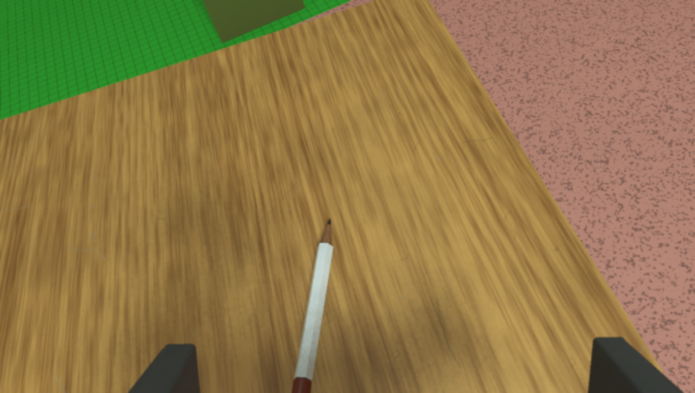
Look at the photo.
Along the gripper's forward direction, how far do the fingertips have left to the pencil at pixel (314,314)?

Approximately 14 centimetres.

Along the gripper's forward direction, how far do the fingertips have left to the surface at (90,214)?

Approximately 23 centimetres.

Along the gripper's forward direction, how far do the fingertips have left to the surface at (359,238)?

Approximately 18 centimetres.

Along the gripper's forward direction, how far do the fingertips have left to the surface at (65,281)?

Approximately 19 centimetres.

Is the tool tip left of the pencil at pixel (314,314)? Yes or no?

No.

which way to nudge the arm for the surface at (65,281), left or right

Left.

